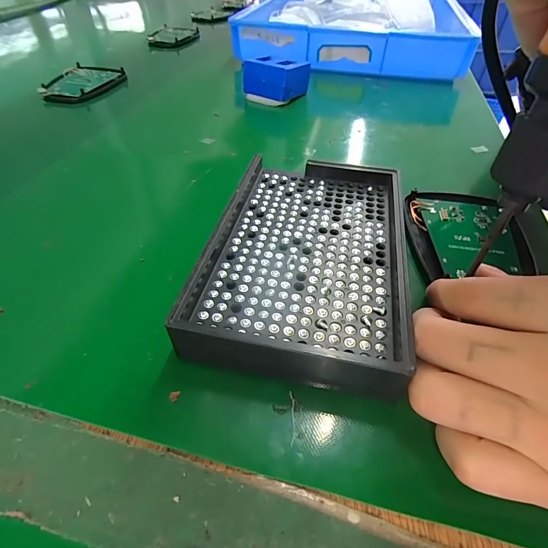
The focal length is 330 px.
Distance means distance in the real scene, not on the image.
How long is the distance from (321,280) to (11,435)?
0.131 m

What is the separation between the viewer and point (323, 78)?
42.1 centimetres

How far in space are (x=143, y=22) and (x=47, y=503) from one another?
1.393m

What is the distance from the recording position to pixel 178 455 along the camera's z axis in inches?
4.52

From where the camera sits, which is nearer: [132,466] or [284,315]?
[132,466]

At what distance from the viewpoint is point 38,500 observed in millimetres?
104

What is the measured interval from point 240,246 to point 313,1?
618mm

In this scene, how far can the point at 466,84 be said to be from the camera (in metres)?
0.383

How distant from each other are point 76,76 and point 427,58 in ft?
1.302

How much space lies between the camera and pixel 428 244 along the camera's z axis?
7.37 inches

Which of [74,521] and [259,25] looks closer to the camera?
[74,521]

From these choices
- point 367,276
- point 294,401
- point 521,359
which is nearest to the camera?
point 521,359

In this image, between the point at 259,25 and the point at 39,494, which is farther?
the point at 259,25

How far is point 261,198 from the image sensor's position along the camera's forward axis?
0.197m

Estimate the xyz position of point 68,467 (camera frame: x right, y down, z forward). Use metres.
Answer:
(-0.068, 0.064, 0.111)

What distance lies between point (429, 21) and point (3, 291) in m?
1.385

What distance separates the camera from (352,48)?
1.268ft

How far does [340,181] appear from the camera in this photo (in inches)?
8.27

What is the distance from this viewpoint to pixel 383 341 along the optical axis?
0.130m

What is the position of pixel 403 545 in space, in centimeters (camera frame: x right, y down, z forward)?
(3.8, 8.0, 9.8)

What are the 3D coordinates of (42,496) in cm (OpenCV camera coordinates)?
(-7.3, 7.0, 10.5)

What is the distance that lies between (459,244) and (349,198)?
2.57 inches

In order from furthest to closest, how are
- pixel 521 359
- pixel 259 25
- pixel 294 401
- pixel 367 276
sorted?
pixel 259 25, pixel 367 276, pixel 294 401, pixel 521 359
